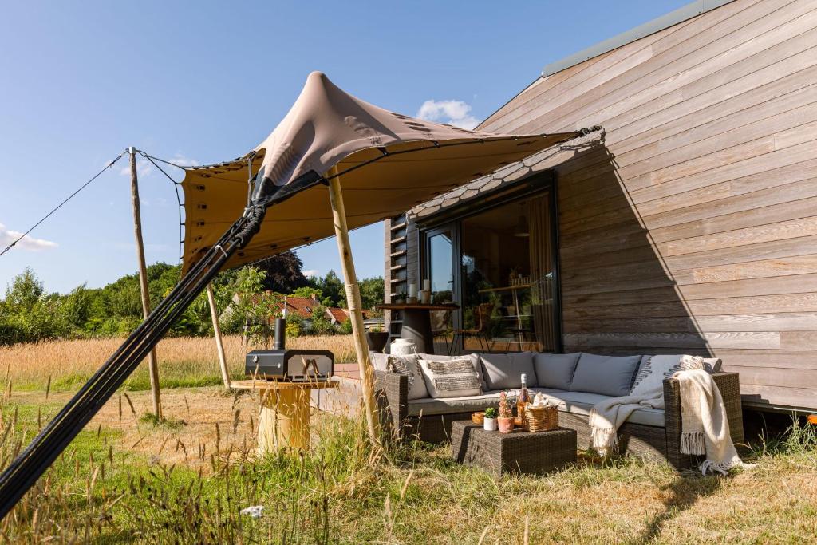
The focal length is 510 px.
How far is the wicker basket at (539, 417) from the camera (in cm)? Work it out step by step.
Edges: (523, 419), (558, 419)
Physical size ~ 22.9 cm
Size in pixels = 558 - 523 = 35 px
Depth = focal length * physical size / size in pixels = 510 * 22.9 / 35 = 333.7 cm
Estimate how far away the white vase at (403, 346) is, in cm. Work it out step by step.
Edges: (389, 347), (416, 347)
Physical size ~ 28.2 cm
Size in pixels = 416 - 389 = 27 px
Depth = focal length * physical size / size in pixels = 510 * 28.2 / 27 = 532.7 cm
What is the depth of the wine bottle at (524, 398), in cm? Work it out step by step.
Edges: (526, 374), (521, 427)
Physical size ~ 37.0 cm
Size in pixels = sqrt((526 - 521)**2 + (427 - 374)**2) = 53 px
Depth = focal length * physical size / size in pixels = 510 * 37.0 / 53 = 356.0 cm
